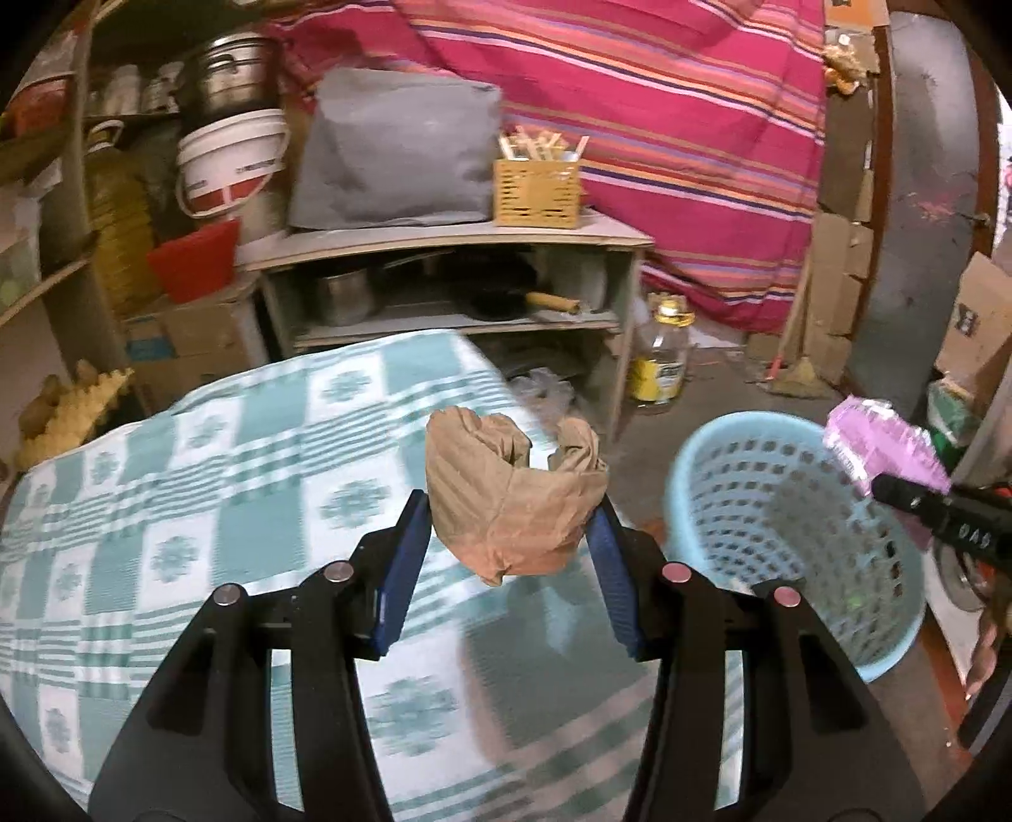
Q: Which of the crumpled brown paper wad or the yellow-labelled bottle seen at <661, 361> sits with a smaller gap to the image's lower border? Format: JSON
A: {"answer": "the crumpled brown paper wad"}
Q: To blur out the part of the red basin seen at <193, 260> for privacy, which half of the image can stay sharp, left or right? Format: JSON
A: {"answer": "right"}
